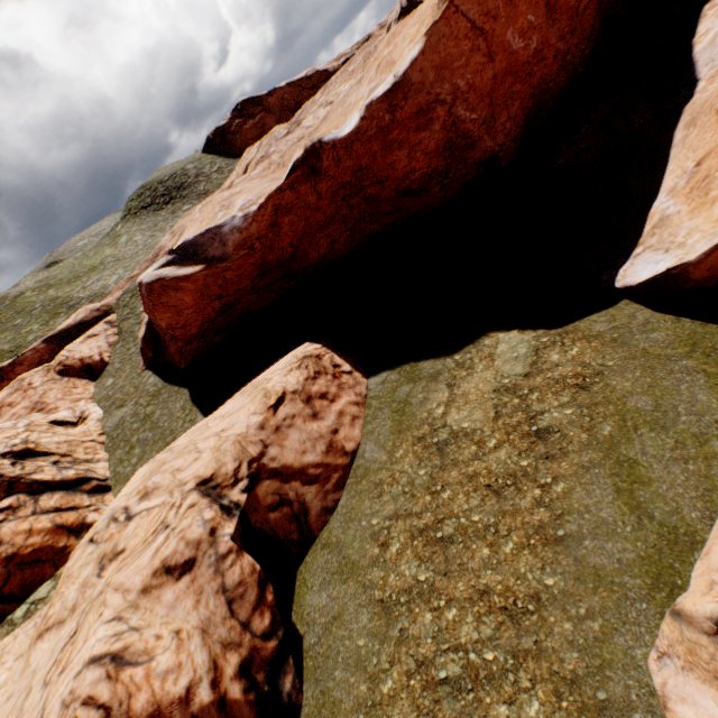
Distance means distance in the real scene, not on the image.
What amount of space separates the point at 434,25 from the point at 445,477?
17882mm

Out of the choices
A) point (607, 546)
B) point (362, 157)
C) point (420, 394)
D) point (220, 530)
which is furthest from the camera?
point (362, 157)

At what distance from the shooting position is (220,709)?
310 inches

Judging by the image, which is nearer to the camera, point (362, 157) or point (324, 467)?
point (324, 467)

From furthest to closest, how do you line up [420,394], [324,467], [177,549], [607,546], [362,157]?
[362,157] → [420,394] → [324,467] → [177,549] → [607,546]

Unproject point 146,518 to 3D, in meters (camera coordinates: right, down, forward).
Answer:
(-6.71, 5.04, 11.33)

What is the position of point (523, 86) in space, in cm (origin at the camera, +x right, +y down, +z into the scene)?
(838, -1388, 1831)

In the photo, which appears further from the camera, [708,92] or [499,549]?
[708,92]

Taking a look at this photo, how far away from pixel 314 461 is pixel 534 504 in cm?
694

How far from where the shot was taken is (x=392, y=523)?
35.9ft

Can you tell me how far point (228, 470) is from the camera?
11.8 m

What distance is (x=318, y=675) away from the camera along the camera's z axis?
29.3ft

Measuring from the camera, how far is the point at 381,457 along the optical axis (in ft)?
41.5

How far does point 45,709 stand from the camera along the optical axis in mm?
7895

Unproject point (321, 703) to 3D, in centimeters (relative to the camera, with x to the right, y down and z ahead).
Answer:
(-89, 821, 854)

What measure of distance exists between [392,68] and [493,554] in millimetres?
19979

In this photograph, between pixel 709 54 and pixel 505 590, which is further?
pixel 709 54

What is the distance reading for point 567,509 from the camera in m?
9.30

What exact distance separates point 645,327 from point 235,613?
14.7 m

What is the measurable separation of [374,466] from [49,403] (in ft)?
78.0

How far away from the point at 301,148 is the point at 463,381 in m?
12.6

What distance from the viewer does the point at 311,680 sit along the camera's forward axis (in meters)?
8.93

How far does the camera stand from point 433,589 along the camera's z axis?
30.6 feet
